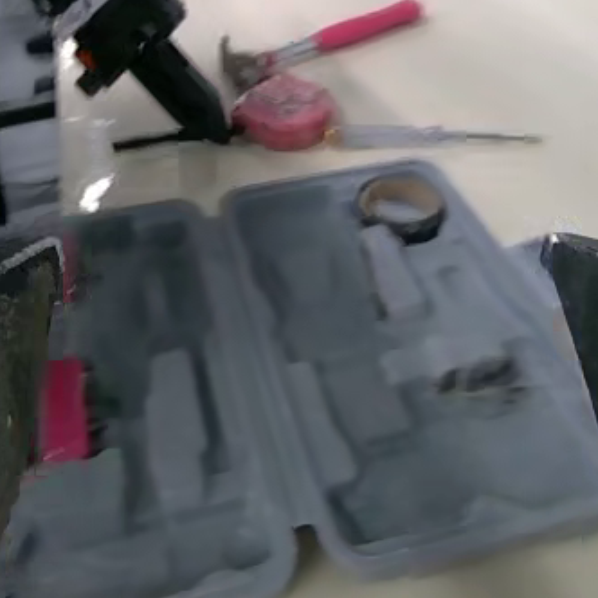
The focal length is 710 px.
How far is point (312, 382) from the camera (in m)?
0.276
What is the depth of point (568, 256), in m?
0.094
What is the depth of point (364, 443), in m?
0.256
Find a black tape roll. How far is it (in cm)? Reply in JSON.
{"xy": [409, 193], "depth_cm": 35.3}
